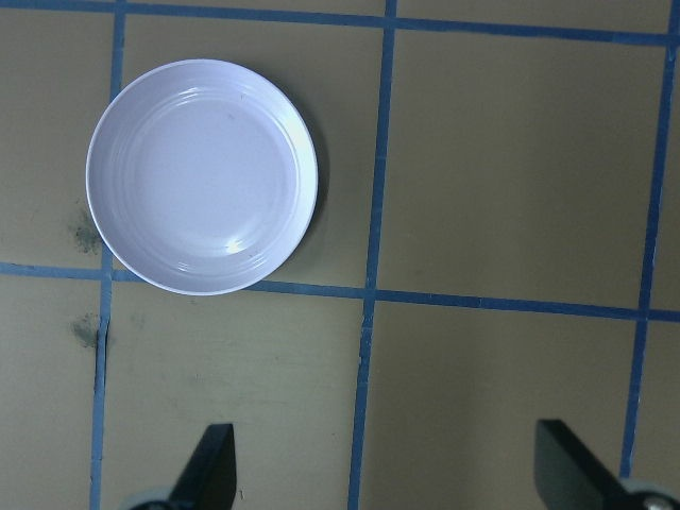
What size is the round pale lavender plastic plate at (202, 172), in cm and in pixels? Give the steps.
Physical size: about 19.6 cm
Edges: (201, 60), (201, 293)
Apparent size = 293 - 60 = 233 px
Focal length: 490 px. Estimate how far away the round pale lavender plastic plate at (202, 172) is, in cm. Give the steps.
Distance = focal length * physical size / apparent size = 490 * 19.6 / 233 = 41.2 cm
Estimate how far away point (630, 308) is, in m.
0.43
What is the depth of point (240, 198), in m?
0.44
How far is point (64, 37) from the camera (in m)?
0.44
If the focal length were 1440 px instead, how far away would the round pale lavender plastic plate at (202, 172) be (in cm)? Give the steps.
Distance = focal length * physical size / apparent size = 1440 * 19.6 / 233 = 121.1 cm
